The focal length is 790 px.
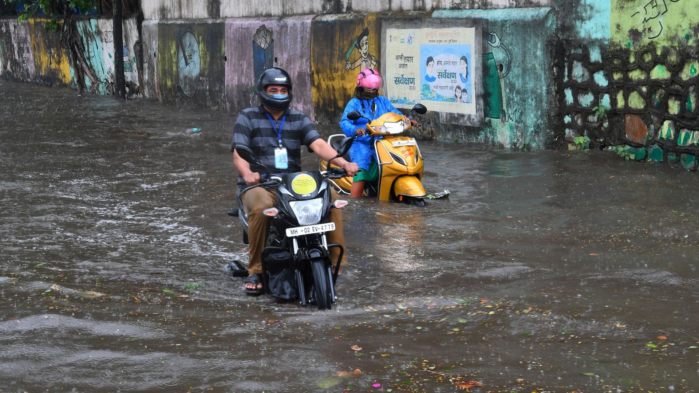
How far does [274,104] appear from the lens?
18.7 feet

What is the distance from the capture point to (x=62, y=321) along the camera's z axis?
4797mm

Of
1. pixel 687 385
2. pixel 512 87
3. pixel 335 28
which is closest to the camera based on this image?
pixel 687 385

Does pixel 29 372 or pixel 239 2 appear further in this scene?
pixel 239 2

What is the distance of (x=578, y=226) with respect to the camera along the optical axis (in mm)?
7012

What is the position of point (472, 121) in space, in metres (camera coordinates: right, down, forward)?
(1.79, -1.09, 11.45)

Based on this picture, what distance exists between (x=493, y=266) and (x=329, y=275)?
141cm

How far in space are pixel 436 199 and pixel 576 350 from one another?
4343 millimetres

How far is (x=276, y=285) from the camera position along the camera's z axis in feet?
17.9

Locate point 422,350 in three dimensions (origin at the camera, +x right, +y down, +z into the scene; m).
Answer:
(0.40, 0.85, 4.31)

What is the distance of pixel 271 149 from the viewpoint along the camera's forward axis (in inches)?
227

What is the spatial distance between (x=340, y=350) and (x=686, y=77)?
6.33 metres

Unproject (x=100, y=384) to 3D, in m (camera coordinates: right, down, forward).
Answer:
(-1.24, 0.94, 3.92)

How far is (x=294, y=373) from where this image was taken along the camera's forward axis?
13.3ft

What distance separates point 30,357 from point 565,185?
6133 millimetres

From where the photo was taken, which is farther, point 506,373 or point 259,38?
point 259,38

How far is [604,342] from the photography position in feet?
14.1

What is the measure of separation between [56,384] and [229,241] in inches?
127

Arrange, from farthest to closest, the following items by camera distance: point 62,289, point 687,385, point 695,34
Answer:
point 695,34
point 62,289
point 687,385

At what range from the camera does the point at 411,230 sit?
725 cm

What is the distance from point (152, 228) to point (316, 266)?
296cm

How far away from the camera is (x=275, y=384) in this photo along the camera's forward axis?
3920mm

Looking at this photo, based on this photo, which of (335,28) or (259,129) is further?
(335,28)
